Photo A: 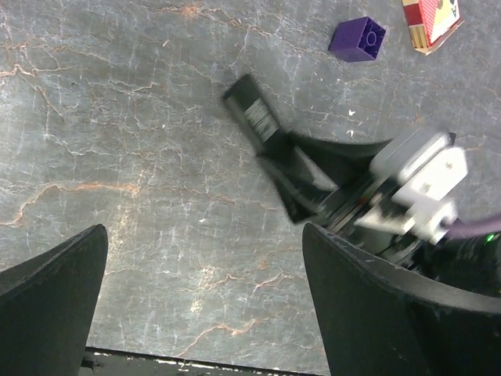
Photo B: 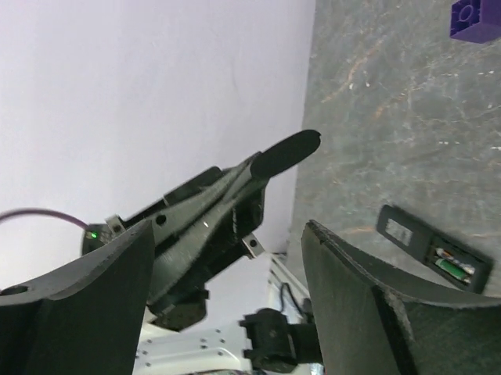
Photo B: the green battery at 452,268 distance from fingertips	29 centimeters
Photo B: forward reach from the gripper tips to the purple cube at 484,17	21 centimeters
